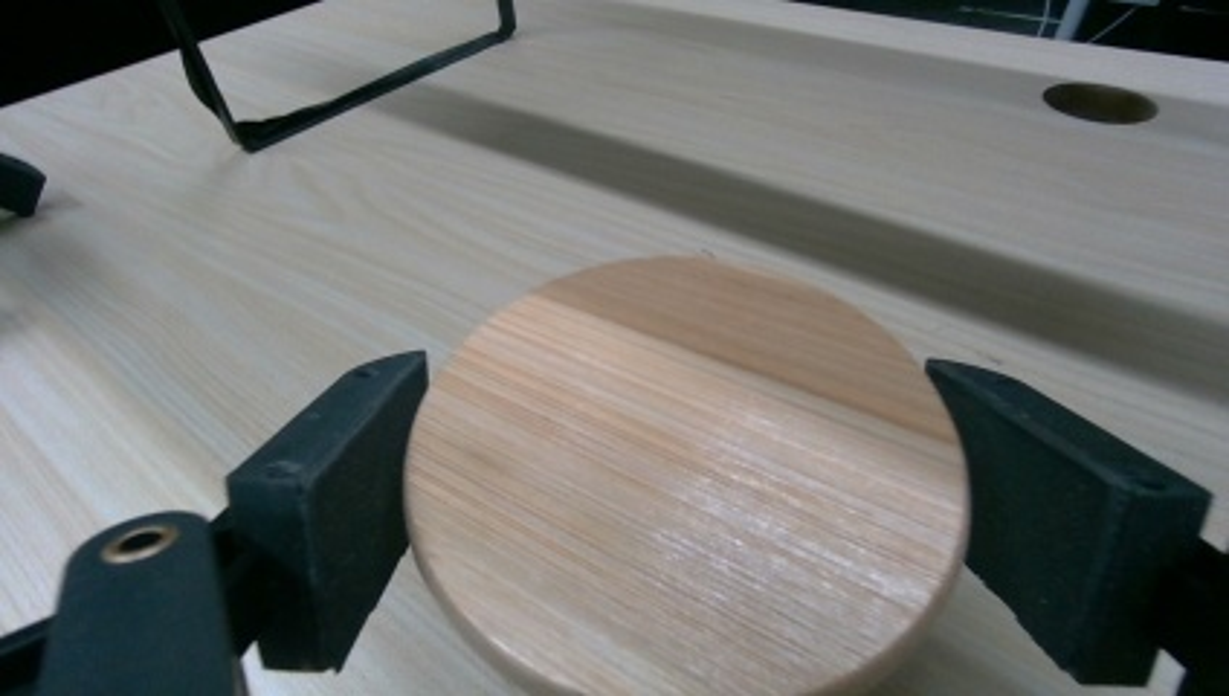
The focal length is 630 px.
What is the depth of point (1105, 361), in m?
0.194
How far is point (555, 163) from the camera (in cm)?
30.1
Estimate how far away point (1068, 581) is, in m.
0.067
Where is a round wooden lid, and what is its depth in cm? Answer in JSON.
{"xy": [688, 497], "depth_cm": 7.0}
